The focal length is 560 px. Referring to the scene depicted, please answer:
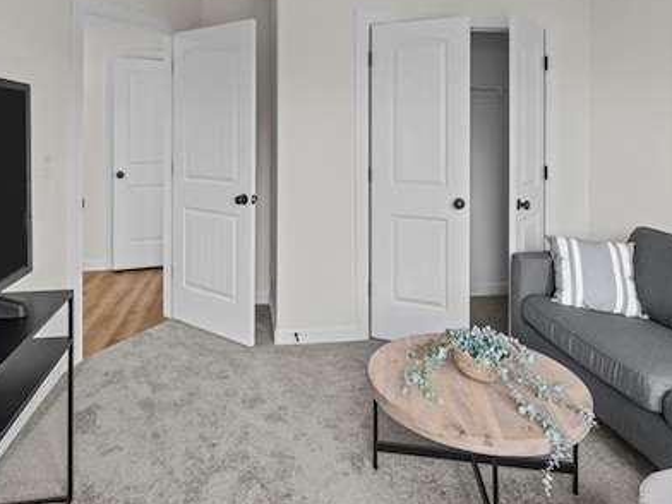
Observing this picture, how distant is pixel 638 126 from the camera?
135 inches

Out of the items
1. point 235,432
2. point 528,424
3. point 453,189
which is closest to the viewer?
point 528,424

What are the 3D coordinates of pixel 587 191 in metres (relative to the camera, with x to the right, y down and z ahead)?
(1.71, -0.42, 3.92)

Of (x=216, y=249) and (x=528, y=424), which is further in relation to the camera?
(x=216, y=249)

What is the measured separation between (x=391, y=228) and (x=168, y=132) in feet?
5.69

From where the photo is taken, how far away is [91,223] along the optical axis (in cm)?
558

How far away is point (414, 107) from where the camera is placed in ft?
11.6

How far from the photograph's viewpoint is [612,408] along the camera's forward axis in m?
2.37

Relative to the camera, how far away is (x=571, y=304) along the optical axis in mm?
2896

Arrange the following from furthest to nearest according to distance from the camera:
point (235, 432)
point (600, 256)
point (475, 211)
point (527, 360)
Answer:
point (475, 211)
point (600, 256)
point (235, 432)
point (527, 360)

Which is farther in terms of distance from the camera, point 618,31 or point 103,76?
point 103,76

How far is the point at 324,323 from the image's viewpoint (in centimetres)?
376

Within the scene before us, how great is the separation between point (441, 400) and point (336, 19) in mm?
2614

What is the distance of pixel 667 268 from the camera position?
2750 millimetres

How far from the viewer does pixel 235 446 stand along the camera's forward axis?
240 cm

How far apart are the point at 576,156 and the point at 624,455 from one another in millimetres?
2152

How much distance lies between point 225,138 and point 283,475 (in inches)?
86.9

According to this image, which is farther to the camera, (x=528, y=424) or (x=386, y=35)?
(x=386, y=35)

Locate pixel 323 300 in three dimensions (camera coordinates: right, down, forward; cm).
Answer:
(-9, 32, 374)

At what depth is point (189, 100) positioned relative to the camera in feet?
12.4

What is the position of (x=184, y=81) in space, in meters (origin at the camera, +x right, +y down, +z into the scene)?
(-1.06, -1.19, 3.80)

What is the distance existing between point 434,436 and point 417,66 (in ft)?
8.19

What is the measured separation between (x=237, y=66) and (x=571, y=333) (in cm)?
248
